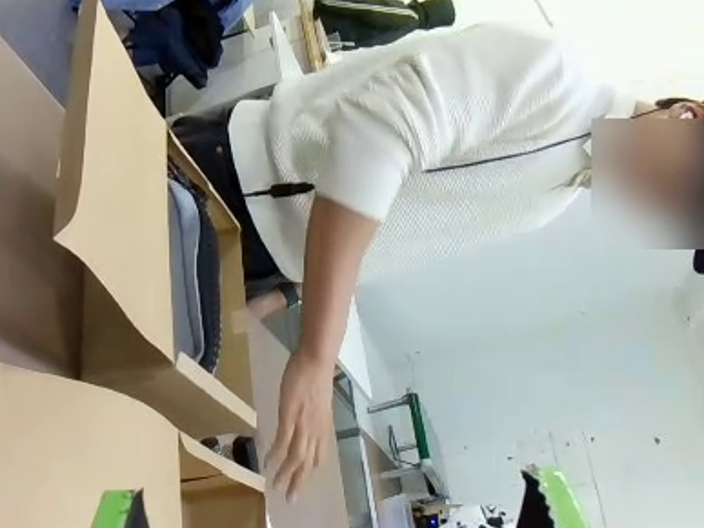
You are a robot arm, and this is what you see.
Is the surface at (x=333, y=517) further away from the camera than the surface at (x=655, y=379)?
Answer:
no
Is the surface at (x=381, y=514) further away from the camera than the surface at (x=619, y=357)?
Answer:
no
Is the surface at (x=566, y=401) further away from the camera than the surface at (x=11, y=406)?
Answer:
yes
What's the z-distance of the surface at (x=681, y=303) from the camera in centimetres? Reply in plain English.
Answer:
421 centimeters, roughly.
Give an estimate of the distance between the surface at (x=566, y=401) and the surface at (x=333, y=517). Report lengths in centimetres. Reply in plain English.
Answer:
Straight line: 326 centimeters.
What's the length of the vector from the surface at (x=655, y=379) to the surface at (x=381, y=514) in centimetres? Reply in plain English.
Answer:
256 centimeters or so.
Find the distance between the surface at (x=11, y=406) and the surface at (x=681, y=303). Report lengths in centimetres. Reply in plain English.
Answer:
I get 463 centimeters.
